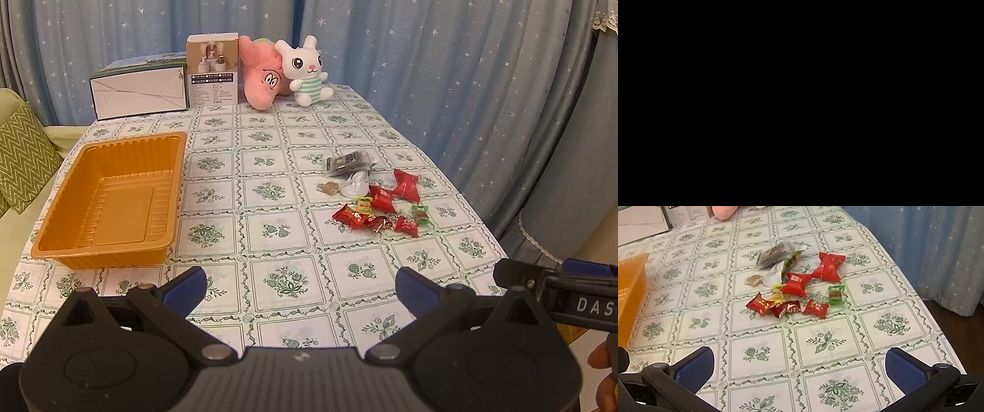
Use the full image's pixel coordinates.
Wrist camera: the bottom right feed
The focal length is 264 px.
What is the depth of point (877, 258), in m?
0.51
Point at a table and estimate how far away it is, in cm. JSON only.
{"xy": [825, 342], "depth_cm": 37.3}
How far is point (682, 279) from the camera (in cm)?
54.7
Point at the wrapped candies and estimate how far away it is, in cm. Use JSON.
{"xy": [797, 289], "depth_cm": 43.7}
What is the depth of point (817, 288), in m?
0.47
